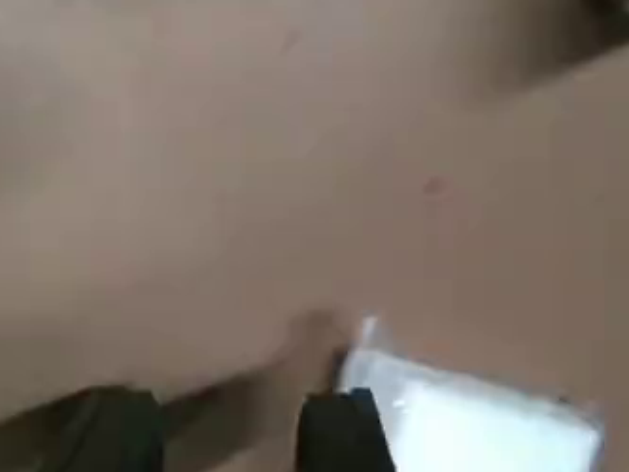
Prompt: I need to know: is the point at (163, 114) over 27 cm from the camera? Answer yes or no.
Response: no

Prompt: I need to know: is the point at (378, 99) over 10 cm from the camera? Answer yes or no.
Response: yes

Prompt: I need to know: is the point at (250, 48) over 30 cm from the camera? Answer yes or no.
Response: no

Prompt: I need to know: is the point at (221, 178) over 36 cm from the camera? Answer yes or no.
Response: no

